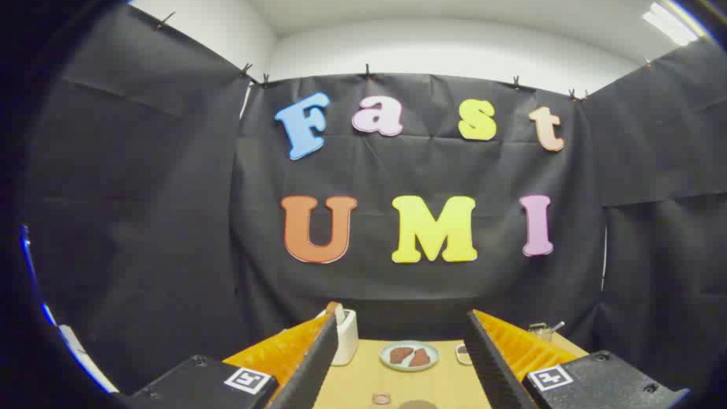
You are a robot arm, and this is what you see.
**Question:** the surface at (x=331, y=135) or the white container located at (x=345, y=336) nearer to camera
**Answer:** The white container located at (x=345, y=336)

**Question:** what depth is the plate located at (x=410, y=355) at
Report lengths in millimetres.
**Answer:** 720 mm

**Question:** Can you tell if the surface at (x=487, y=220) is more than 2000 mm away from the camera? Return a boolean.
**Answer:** False

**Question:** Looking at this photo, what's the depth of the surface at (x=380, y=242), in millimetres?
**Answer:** 1023 mm

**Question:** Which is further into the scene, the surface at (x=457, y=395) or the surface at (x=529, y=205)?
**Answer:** The surface at (x=529, y=205)

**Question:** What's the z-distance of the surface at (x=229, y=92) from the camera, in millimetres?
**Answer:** 1093 mm

